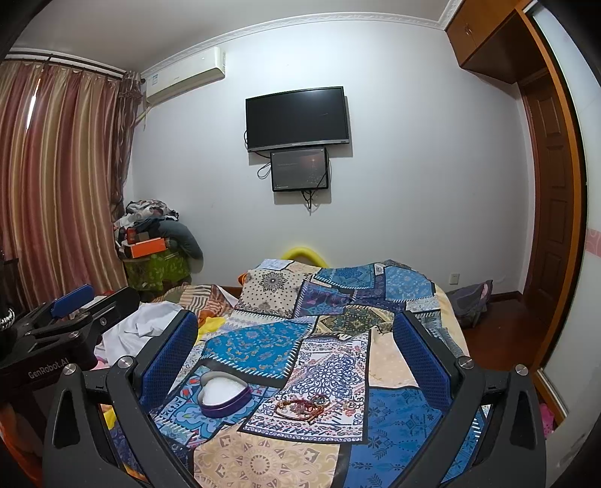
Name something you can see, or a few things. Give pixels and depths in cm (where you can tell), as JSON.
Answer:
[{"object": "bedspread", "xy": [263, 458]}, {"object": "beaded bracelets", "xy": [302, 407]}, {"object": "heart-shaped box", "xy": [224, 396], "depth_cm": 34.4}]

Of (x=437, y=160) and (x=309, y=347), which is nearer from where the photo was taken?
(x=309, y=347)

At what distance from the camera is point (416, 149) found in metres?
1.384

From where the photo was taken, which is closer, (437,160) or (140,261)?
(437,160)

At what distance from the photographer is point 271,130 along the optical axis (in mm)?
1503

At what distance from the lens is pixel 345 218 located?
162.3 cm

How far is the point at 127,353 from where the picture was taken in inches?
25.46

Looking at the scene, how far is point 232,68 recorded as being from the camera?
148.4 cm

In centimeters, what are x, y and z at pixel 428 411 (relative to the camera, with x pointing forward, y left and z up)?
(24.1, -20.4, -24.5)

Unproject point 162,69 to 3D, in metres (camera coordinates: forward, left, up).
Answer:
(1.458, 1.247, 1.716)

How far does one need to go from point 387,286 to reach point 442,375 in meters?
0.863

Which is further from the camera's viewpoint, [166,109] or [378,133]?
[166,109]

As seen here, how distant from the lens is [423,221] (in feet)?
4.919

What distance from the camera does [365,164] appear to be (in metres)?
1.497

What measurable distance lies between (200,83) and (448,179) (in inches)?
86.54

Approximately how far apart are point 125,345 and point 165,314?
0.326m

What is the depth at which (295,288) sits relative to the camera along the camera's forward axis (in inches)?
34.30

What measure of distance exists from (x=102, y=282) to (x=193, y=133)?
4.878 feet
